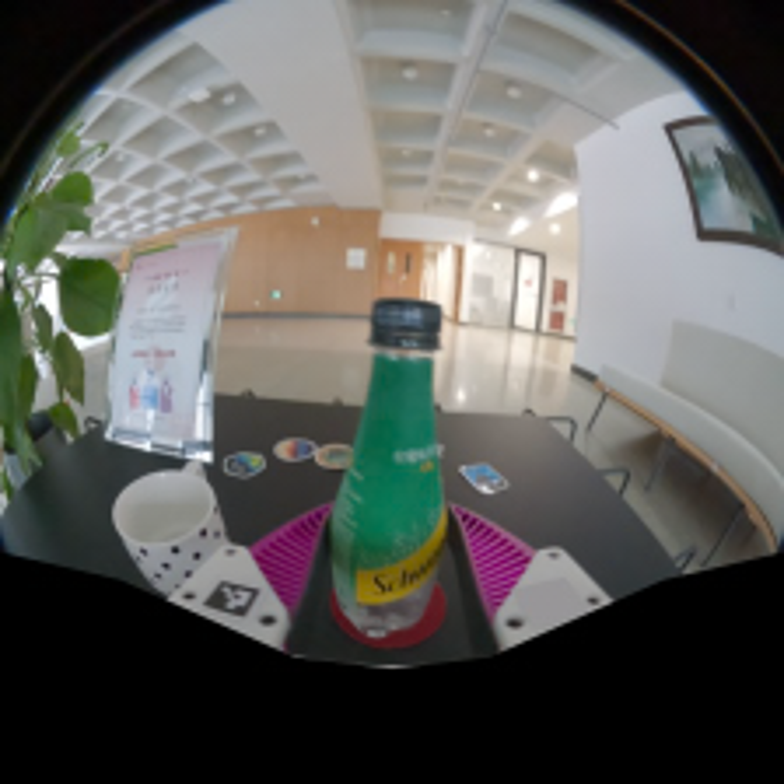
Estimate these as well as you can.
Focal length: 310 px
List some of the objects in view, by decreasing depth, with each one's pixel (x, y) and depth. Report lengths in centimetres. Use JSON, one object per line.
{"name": "round colorful sticker", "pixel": [292, 449], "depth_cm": 41.2}
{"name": "round colorful sticker", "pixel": [330, 456], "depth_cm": 40.7}
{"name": "blue sticker", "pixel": [481, 477], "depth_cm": 37.8}
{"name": "white polka dot mug", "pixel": [169, 523], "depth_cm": 19.6}
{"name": "red round coaster", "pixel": [435, 614], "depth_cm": 18.1}

